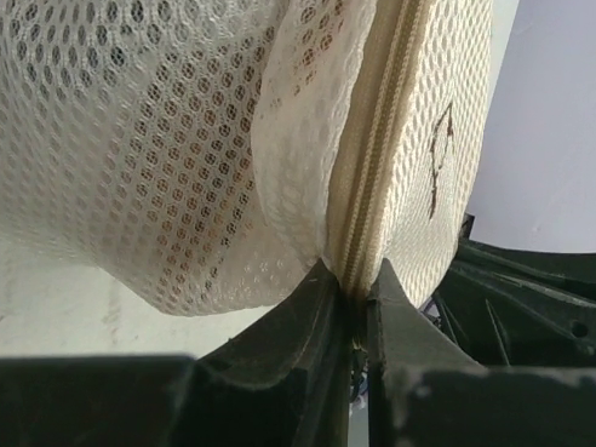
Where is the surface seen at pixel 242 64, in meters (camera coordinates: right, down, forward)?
(-0.013, -0.040, 0.134)

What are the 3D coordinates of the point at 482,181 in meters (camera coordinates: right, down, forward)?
(0.275, -0.063, 0.750)

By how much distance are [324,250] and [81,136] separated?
7.4 cm

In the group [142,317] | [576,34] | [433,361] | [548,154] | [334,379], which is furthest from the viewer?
[548,154]

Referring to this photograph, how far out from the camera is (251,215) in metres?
0.152

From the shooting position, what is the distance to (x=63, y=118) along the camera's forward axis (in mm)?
146

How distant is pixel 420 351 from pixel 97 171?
110 millimetres

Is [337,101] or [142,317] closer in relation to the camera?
[337,101]

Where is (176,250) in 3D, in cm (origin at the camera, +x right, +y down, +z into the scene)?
(-3.6, 0.8, 16.7)

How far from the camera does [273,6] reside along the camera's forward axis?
0.126m

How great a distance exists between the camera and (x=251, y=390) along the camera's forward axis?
0.042 metres

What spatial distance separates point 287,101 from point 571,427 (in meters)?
0.103

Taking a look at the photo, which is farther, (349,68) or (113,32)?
(113,32)

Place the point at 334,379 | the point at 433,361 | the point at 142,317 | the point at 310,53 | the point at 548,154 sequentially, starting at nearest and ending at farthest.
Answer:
1. the point at 433,361
2. the point at 334,379
3. the point at 310,53
4. the point at 142,317
5. the point at 548,154

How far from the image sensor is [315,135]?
11.4 centimetres

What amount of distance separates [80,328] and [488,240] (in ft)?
2.156

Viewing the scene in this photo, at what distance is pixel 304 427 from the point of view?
6.6 centimetres

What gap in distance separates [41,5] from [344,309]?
104 millimetres

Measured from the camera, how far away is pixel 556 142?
0.673m

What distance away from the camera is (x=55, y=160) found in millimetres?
155

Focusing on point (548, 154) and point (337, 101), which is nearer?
point (337, 101)

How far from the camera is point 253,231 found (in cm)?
15.5

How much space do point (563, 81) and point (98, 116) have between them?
66.5 centimetres
